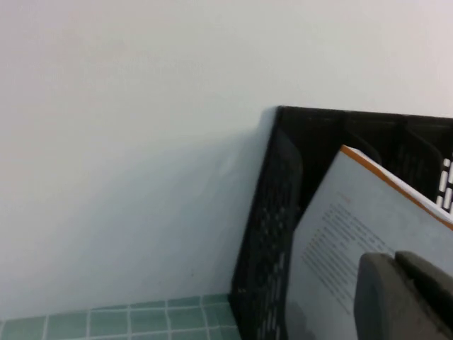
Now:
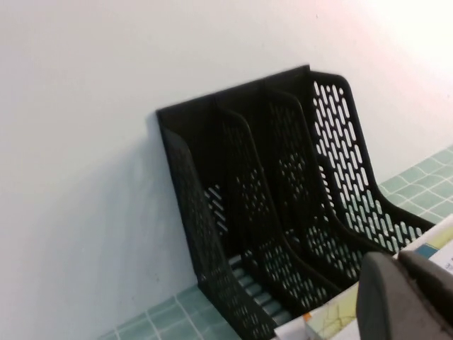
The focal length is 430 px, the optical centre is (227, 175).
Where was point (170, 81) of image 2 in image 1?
[308, 80]
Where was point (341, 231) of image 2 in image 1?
hidden
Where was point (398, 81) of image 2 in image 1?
out of view
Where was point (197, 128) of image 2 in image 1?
[311, 142]
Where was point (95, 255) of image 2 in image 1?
[145, 226]
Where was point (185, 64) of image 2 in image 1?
[333, 68]
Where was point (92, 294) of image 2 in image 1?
[124, 262]
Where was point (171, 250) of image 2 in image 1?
[220, 252]
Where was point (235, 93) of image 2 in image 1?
[369, 121]
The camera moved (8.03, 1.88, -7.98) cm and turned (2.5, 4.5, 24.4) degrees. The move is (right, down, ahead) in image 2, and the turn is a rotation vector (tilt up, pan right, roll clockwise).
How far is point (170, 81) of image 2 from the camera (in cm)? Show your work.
Same point in image 1: (308, 80)
Lens distortion: small
Corrected for the turn = (308, 80) rotated by (-2.5, -4.5, -24.4) degrees = (232, 82)
Shift in x = 232 − 170 = 62 px
Pixels from centre = 232 − 227 = 5 px
Depth = (focal length × move right − pixels from centre × move ahead) / shift = (430 × 8.03 − 5 × (-7.98)) / 62 = (3452.9 − (-39.9)) / 62 = 3492.8 / 62 = 56.3 cm
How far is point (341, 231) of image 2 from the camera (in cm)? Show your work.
Same point in image 1: hidden, so can't triangulate
Depth ≈ 59.4 cm
